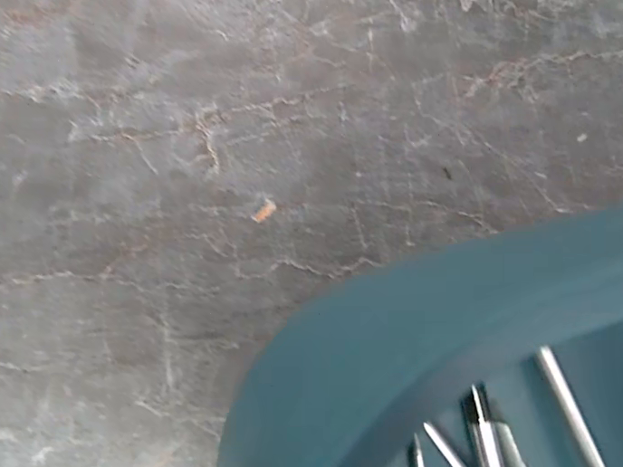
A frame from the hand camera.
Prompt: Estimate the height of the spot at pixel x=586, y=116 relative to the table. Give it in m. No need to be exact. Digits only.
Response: 0.00

